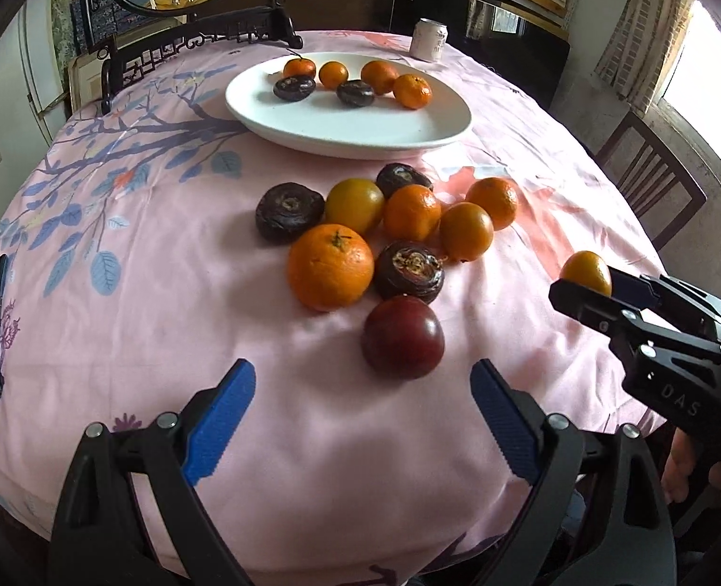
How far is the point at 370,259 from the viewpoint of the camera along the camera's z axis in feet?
0.473

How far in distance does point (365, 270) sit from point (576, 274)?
0.372ft

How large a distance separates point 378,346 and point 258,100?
11.06 inches

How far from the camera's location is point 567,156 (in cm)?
29.4

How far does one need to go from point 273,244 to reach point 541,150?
34.5 centimetres

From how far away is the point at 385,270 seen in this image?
0.152 metres

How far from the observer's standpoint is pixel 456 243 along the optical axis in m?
0.167

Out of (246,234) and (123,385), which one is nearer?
(123,385)

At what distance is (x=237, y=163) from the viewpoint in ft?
0.668

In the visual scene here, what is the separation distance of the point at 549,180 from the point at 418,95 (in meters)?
0.172

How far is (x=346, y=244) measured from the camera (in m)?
0.136

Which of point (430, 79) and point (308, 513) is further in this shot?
point (430, 79)

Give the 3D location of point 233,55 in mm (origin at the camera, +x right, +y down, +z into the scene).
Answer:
(-235, -431, 360)

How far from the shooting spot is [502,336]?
0.522 ft

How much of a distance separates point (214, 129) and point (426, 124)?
21.6cm

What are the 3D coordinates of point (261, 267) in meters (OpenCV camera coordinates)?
(-0.058, -0.014, 0.162)

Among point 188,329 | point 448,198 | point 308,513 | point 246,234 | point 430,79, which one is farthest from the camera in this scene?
point 430,79

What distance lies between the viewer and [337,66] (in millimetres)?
254

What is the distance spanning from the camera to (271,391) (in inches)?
5.09

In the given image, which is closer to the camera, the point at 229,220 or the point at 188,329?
the point at 188,329

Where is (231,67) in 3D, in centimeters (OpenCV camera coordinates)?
(-19.9, -34.1, 31.2)

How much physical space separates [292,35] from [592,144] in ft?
5.031

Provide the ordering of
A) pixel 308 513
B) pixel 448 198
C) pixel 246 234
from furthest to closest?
1. pixel 448 198
2. pixel 246 234
3. pixel 308 513
